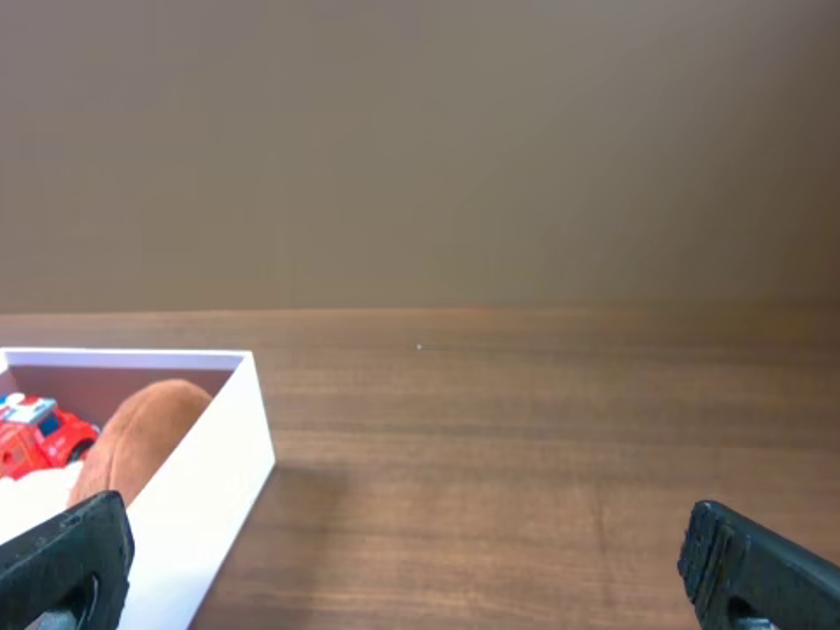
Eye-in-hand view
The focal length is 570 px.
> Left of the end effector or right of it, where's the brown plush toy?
Left, that's it.
